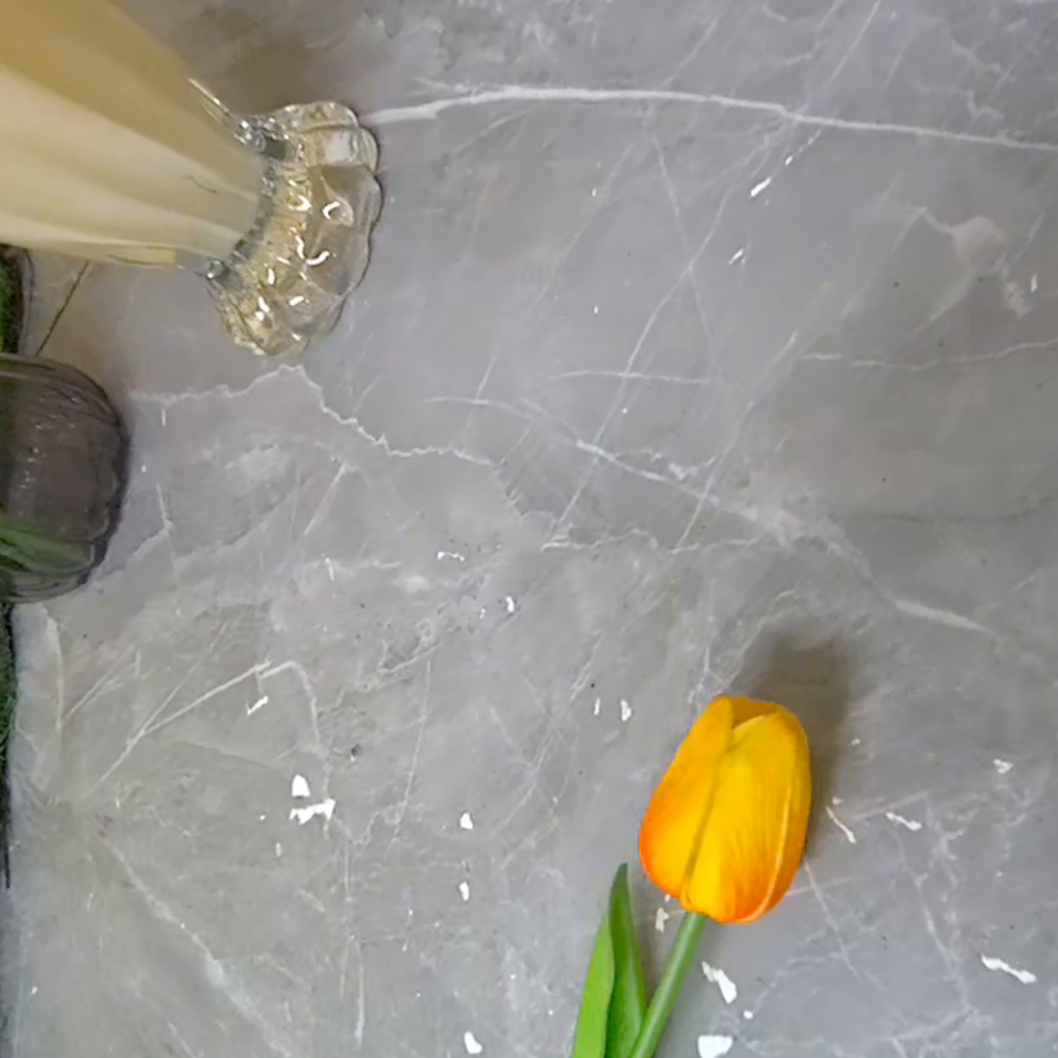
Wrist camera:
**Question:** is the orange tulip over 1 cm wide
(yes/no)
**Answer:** Yes

